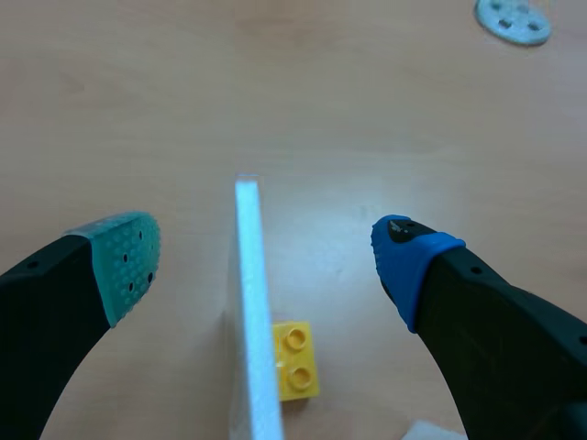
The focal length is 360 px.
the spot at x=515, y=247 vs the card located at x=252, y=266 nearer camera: card located at x=252, y=266
